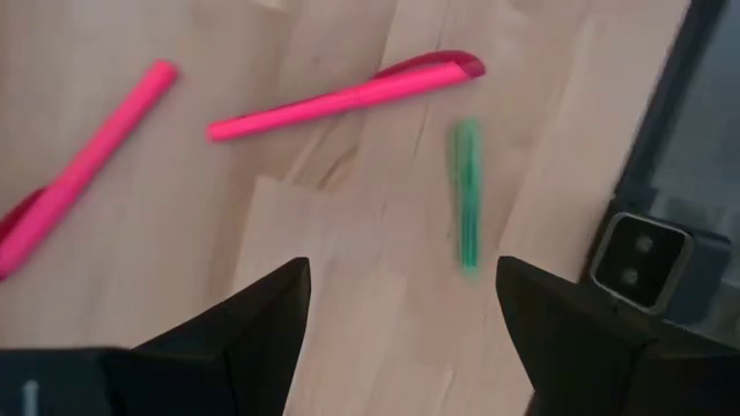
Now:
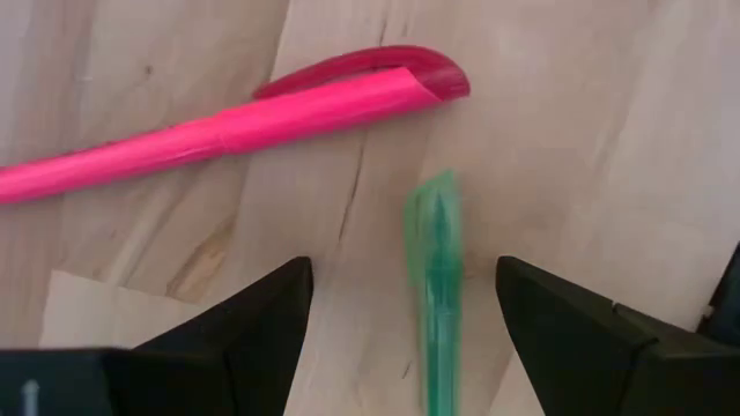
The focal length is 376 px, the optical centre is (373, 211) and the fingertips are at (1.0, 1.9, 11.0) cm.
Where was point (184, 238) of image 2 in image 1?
[329, 156]
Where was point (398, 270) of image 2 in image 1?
[444, 171]
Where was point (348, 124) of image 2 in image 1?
[424, 90]
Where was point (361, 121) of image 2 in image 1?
[430, 89]
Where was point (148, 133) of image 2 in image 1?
[315, 97]
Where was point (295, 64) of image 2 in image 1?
[395, 58]
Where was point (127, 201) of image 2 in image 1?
[301, 134]
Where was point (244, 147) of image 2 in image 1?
[366, 104]
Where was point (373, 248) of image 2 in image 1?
[431, 159]
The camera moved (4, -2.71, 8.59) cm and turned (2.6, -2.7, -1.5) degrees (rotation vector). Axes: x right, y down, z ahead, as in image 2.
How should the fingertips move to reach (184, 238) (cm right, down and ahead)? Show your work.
Same point in image 1: (329, 156)
Lens distortion: small
Without the rotation = (329, 156) rotated by (-2.6, 2.7, 1.5) degrees = (348, 173)
Disparity in x = 348 - 184 = 164 px
Pixels from centre = 348 - 373 = -25 px
Depth = (focal length · move right - pixels from centre · move ahead) / disparity = (376 · 4 - (-25) · 8.59) / 164 = (1504 - (-214.75)) / 164 = 1718.75 / 164 = 10.5 cm
Right of the camera = (x - centre x) · depth / focal length = (184 - 373) · 10.5 / 376 = -5.3 cm
Down from the camera = (y - centre y) · depth / focal length = (238 - 211) · 10.5 / 376 = 0.8 cm
Offset = (right, down, depth) - fingertips = (-5.3, 0.8, 10.5) - (1.0, 1.9, 11.0) = (-6.3, -1.1, -0.5) cm
Between the fingers? no
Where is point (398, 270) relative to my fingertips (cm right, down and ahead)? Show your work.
Same point in image 1: (444, 171)
Lens distortion: small
Without the rotation = (444, 171) rotated by (-2.6, 2.7, 1.5) degrees = (463, 190)
Disparity in y = 190 - 270 = -80 px
Pixels from centre = 190 - 211 = -21 px
Depth = (focal length · move down - pixels from centre · move ahead) / disparity = (376 · (-2.71) - (-21) · 8.59) / (-80) = (-1018.96 - (-180.39)) / (-80) = -838.57 / (-80) = 10.5 cm
Right of the camera = (x - centre x) · depth / focal length = (398 - 373) · 10.5 / 376 = 0.7 cm
Down from the camera = (y - centre y) · depth / focal length = (270 - 211) · 10.5 / 376 = 1.6 cm
Offset = (right, down, depth) - fingertips = (0.7, 1.6, 10.5) - (1.0, 1.9, 11.0) = (-0.3, -0.3, -0.5) cm
Between the fingers? yes
